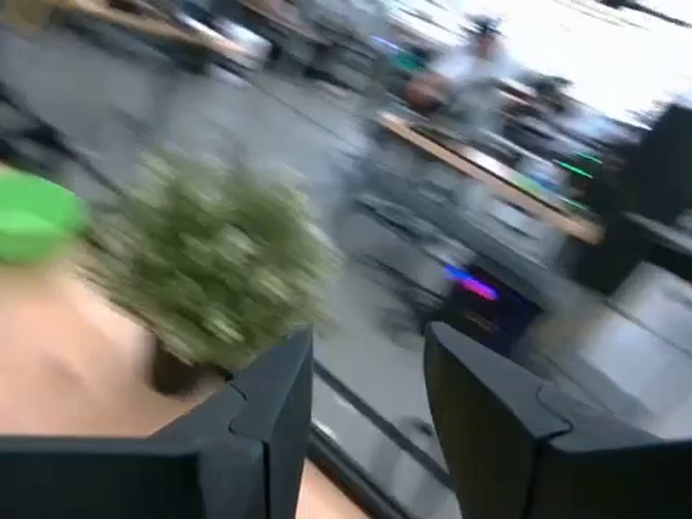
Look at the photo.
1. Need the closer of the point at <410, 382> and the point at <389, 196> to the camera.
the point at <410, 382>
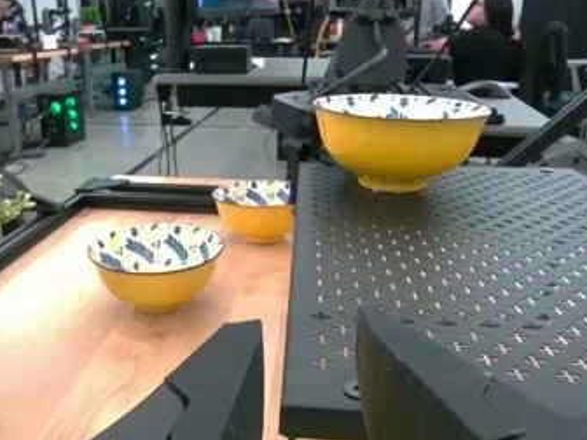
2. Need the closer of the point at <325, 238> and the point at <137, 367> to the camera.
the point at <325, 238>
